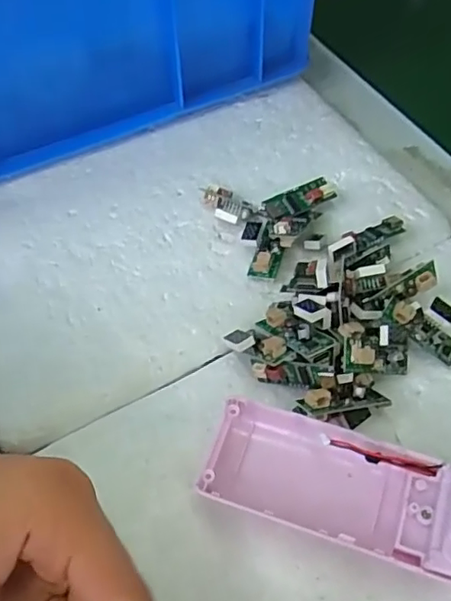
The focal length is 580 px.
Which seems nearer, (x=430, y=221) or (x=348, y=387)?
(x=348, y=387)

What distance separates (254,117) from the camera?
1.194 ft

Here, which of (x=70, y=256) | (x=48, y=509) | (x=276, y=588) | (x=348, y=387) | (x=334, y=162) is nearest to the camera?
(x=48, y=509)

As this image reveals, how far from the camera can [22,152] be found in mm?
330

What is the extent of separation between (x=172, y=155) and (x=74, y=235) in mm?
76

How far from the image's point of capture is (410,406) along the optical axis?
0.827ft

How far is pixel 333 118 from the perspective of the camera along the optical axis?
365mm

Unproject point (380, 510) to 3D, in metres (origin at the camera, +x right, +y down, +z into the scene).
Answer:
(0.058, 0.079, 0.207)

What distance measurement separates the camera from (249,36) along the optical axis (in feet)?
1.144

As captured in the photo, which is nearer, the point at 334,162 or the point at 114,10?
the point at 114,10

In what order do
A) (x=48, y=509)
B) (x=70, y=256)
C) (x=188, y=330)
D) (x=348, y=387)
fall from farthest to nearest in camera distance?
(x=70, y=256)
(x=188, y=330)
(x=348, y=387)
(x=48, y=509)

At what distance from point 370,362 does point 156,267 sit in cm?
11.6

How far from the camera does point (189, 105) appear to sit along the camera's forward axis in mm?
355

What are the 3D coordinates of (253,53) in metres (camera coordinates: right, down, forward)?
(0.016, -0.138, 0.355)

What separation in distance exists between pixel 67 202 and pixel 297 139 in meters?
0.135

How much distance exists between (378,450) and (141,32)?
0.238m

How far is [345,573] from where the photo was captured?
0.210 meters

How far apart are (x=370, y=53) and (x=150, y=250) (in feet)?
1.318

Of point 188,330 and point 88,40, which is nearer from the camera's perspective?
point 188,330

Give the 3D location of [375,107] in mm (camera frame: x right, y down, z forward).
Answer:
(94, -118, 388)

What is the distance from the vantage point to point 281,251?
0.293 metres

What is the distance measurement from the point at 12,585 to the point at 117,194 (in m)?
0.207

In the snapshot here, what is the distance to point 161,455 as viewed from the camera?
23.8cm
